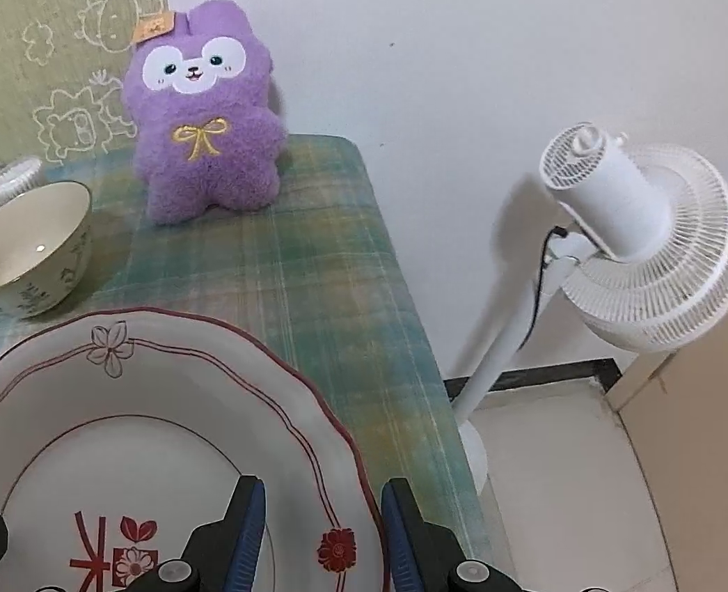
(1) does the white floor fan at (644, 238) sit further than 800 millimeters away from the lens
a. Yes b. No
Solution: b.
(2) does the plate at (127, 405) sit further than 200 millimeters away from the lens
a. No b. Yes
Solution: a.
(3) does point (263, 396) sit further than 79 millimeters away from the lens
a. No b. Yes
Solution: b.
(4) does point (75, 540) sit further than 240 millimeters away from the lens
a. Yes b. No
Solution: b.
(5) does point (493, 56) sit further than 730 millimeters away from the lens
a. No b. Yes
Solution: a.
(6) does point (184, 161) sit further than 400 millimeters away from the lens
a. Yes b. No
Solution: b.
